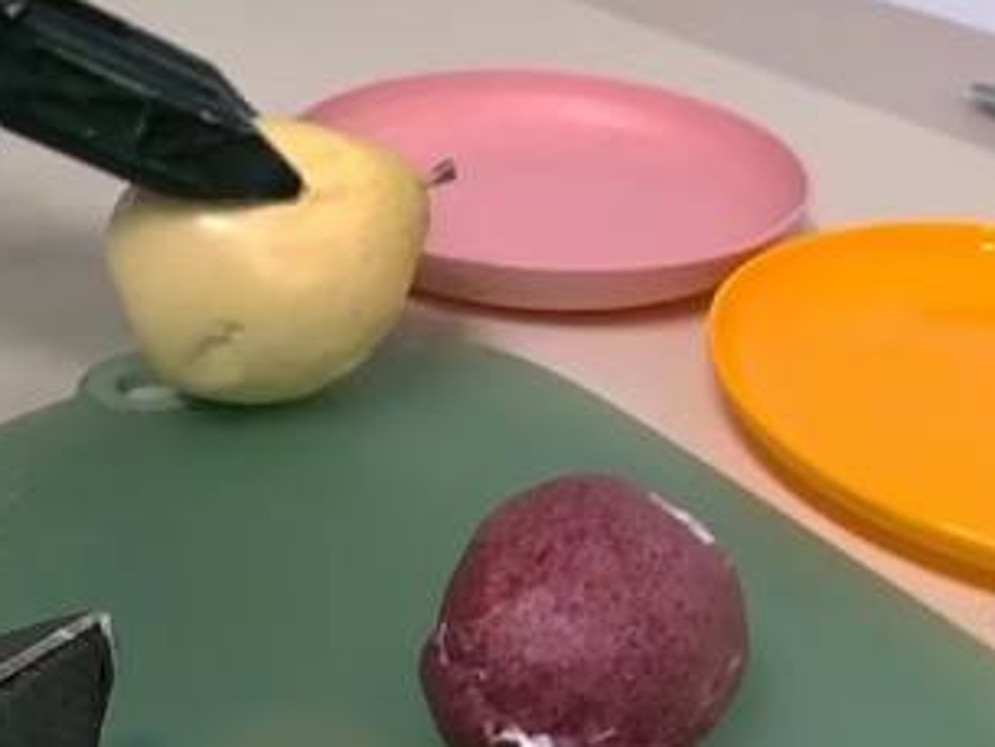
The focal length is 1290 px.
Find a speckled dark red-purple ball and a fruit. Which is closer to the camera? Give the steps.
Speckled dark red-purple ball: at (588, 650), depth ~ 21.7 cm
Fruit: at (252, 301), depth ~ 30.3 cm
Comparison: 21.7 < 30.3
Answer: speckled dark red-purple ball
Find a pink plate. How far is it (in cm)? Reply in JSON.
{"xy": [608, 194], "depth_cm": 47.6}
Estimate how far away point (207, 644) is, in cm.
27.8
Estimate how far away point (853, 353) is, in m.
0.392
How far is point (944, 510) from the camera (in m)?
0.329
